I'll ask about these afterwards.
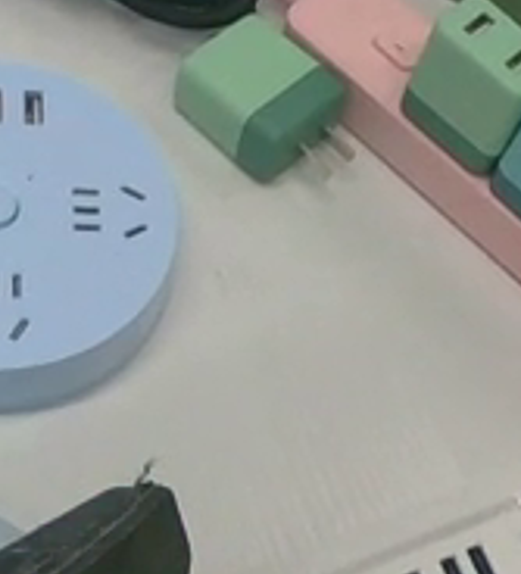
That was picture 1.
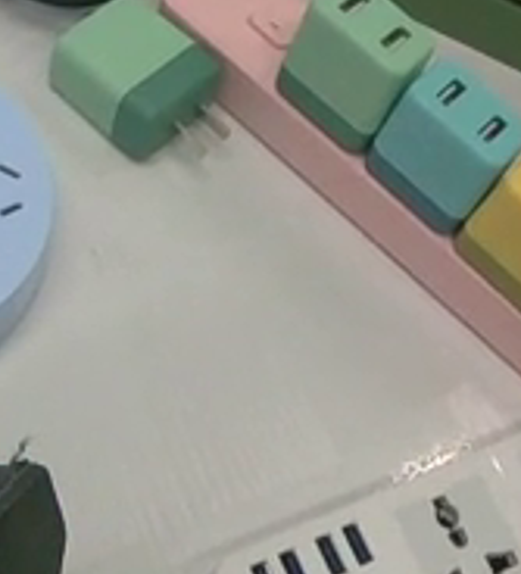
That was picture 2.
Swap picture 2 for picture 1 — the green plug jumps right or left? Right.
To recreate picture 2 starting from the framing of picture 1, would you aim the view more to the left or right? Right.
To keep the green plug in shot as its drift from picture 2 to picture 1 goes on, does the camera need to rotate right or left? Right.
